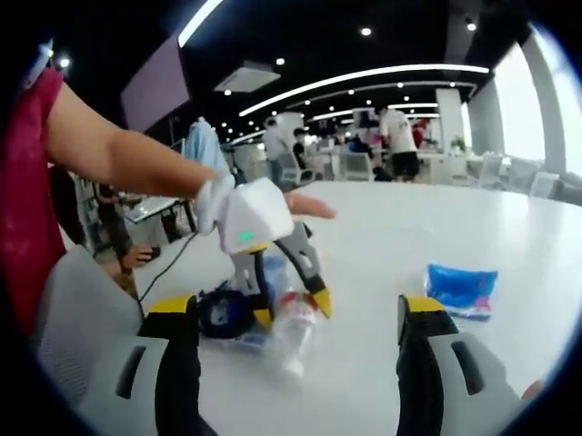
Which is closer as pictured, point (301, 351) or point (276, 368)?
point (276, 368)

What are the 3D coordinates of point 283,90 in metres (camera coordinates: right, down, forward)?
(-0.299, -3.094, 4.108)

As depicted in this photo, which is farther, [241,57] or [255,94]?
[255,94]

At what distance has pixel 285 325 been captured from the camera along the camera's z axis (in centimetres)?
19.9

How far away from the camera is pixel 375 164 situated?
2.51 meters

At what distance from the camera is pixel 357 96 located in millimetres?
4701

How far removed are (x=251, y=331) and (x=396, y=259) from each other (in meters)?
0.30

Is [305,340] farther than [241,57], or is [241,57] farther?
[241,57]

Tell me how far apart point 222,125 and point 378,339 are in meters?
5.59

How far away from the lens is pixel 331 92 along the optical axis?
4.67 metres

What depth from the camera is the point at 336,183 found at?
1.17m

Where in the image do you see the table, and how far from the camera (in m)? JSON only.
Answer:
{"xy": [382, 236], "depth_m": 0.455}

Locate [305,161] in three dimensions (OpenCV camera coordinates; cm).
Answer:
(16.3, -87.2, 310.0)

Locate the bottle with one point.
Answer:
[291,331]

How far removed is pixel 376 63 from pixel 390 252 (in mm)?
4201

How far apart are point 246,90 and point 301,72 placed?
1.23 meters

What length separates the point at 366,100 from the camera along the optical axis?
15.372 ft

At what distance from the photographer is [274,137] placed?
11.605 feet

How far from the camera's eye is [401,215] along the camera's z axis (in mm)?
552
